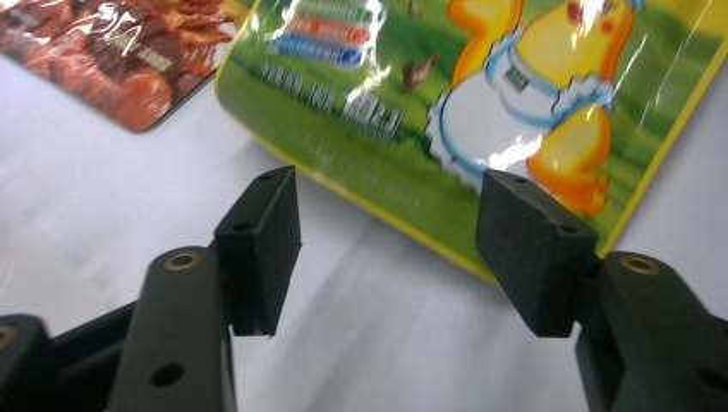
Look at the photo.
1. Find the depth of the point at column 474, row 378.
0.115 meters
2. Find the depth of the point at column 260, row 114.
0.143 meters
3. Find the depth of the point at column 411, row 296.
0.129 meters
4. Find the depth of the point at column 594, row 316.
0.073 meters
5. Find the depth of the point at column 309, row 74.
0.136 meters
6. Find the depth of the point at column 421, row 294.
0.130 meters
